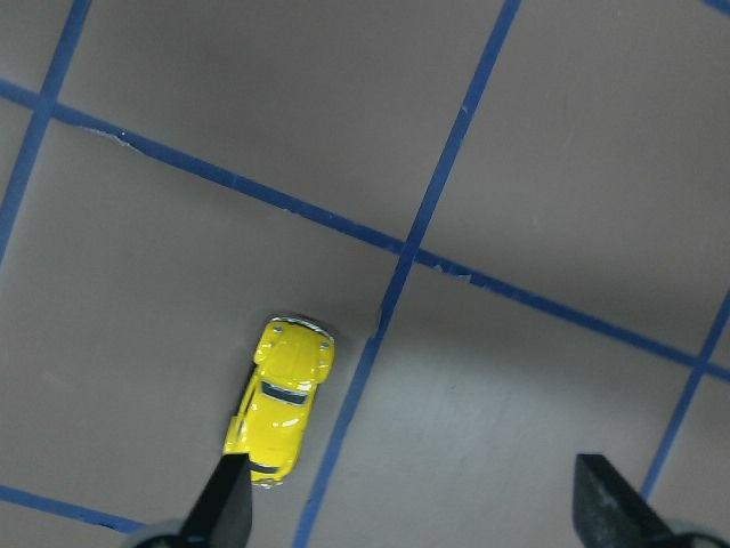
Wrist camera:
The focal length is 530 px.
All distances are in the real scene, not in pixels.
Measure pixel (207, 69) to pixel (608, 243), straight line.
11.4 in
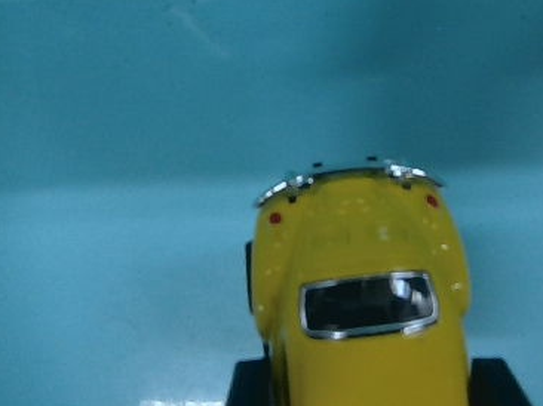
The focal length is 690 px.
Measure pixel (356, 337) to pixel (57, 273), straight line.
5.1 in
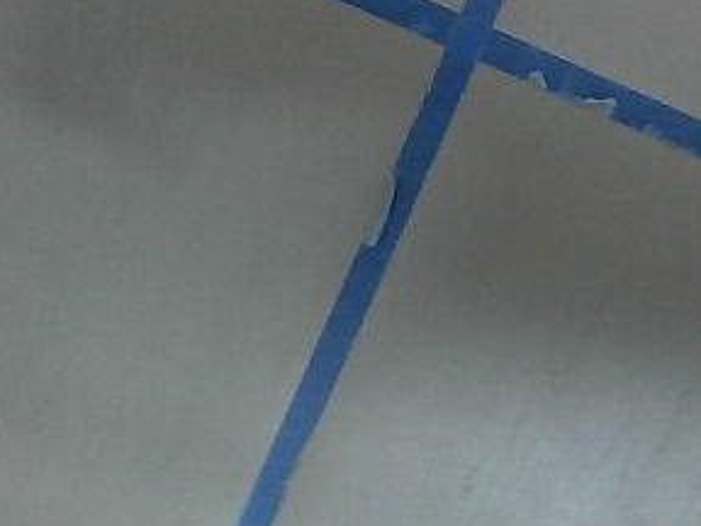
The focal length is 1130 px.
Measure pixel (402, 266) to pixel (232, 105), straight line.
2.9 in
